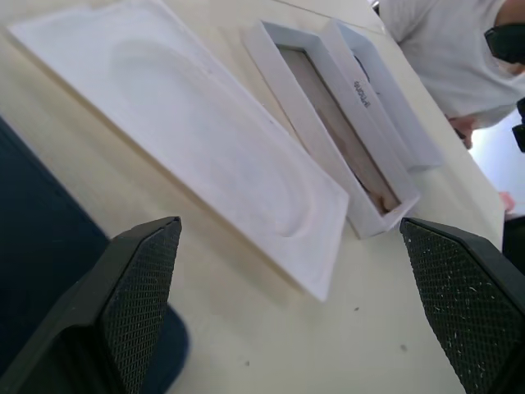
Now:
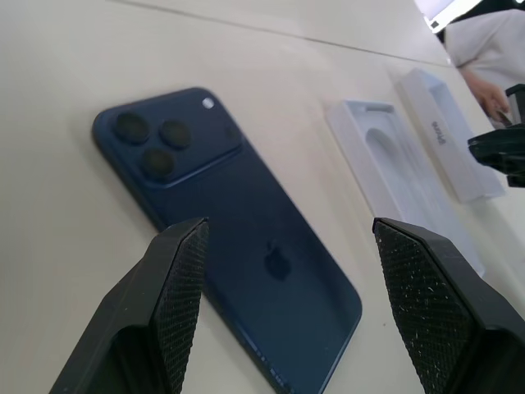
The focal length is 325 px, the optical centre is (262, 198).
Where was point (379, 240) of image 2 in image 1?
on the gripper
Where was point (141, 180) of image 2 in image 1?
out of view
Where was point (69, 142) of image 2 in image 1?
out of view
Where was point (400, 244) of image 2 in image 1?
on the gripper
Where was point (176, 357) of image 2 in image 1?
on the gripper
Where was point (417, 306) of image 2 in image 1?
on the gripper
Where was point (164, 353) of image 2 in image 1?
on the gripper
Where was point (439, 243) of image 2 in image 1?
on the gripper
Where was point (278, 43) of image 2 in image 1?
out of view
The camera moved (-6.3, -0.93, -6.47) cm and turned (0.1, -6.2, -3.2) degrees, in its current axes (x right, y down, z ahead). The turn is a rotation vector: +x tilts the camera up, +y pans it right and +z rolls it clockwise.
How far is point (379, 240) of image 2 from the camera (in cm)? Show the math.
Match in image 1: it moves with the camera, so can't triangulate
Estimated depth: about 10.3 cm
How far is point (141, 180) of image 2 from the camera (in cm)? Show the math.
Match in image 1: out of view, so can't triangulate
Estimated depth: about 14.2 cm
